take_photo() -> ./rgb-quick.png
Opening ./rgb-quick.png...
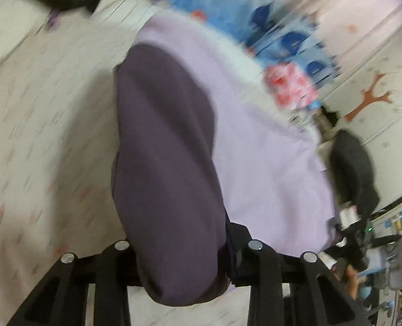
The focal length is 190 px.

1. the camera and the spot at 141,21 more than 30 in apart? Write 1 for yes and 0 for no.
0
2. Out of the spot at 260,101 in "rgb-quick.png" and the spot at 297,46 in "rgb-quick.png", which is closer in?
The spot at 260,101 in "rgb-quick.png"
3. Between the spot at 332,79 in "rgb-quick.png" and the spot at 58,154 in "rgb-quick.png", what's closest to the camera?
The spot at 58,154 in "rgb-quick.png"
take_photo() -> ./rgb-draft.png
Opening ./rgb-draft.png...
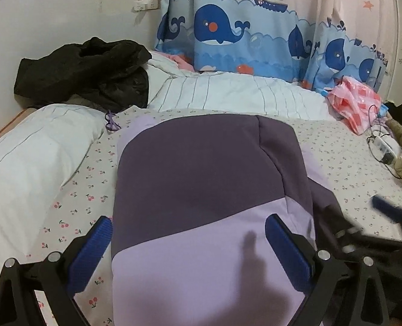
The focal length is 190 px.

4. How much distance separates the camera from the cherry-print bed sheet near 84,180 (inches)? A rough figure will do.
13 in
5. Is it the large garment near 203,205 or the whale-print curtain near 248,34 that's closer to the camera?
The large garment
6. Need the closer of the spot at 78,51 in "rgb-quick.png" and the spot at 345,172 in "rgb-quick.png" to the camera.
The spot at 78,51 in "rgb-quick.png"
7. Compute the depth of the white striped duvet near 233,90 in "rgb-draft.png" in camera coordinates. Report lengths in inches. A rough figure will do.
30 in
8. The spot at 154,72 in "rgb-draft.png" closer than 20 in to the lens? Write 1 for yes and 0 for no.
0
